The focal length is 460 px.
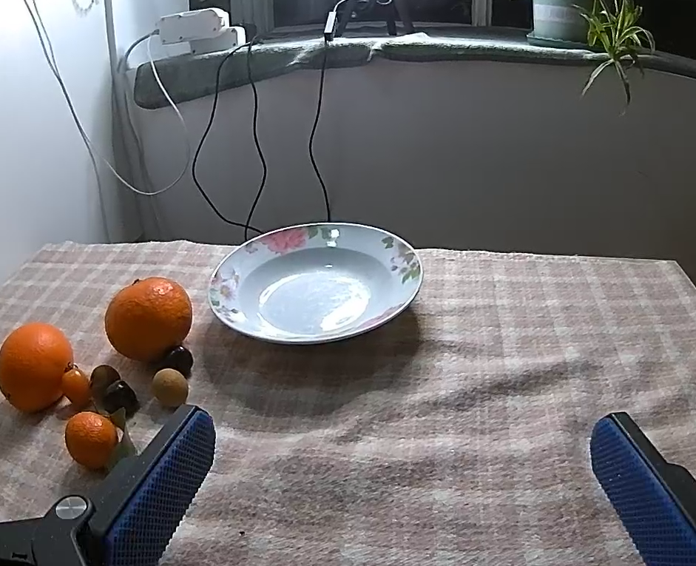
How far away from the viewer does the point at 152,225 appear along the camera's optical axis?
831 mm

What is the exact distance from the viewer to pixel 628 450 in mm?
82

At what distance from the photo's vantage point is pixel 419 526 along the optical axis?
0.217 m

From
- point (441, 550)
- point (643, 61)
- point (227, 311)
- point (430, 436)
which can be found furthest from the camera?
point (643, 61)

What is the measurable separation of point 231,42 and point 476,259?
1.804ft

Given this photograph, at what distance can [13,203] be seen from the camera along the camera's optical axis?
0.508 metres

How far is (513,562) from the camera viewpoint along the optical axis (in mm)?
190

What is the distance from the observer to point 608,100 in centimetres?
58.7

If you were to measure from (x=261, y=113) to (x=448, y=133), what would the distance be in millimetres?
295

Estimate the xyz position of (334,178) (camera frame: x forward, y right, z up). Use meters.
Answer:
(0.734, -0.023, 0.170)

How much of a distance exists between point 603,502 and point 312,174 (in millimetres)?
635

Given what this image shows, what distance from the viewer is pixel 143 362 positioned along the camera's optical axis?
0.347 metres

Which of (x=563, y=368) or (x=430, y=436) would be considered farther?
(x=563, y=368)

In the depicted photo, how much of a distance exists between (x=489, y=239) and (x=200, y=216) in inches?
20.35

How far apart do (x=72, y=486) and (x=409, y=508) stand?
0.218 m

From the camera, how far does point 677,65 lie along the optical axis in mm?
530

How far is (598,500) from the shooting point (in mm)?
209

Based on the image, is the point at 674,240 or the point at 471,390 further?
the point at 674,240

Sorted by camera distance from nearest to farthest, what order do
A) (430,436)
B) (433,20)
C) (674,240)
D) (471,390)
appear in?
1. (430,436)
2. (471,390)
3. (674,240)
4. (433,20)

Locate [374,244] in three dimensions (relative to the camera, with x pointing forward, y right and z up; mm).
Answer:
(425, 25, 36)

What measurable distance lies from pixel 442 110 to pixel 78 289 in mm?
554

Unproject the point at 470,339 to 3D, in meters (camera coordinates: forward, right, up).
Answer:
(0.346, 0.095, -0.044)

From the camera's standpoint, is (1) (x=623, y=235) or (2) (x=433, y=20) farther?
(2) (x=433, y=20)
